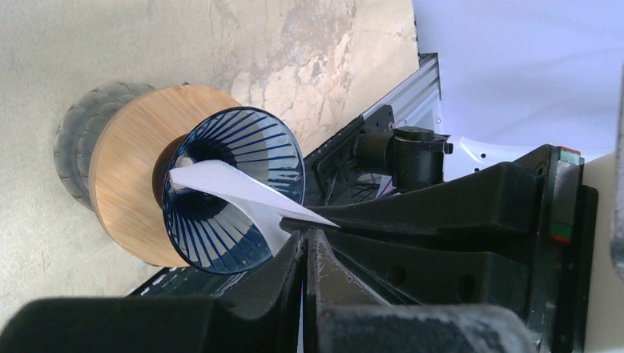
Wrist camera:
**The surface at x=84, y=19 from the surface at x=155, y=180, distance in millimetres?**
Roughly 150 millimeters

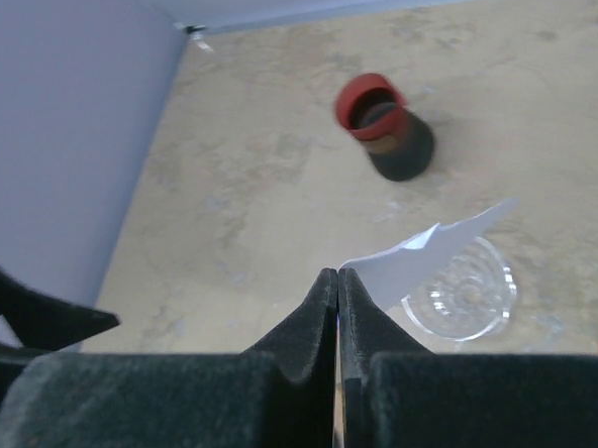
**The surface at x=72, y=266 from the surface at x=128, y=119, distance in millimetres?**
Roughly 302 millimeters

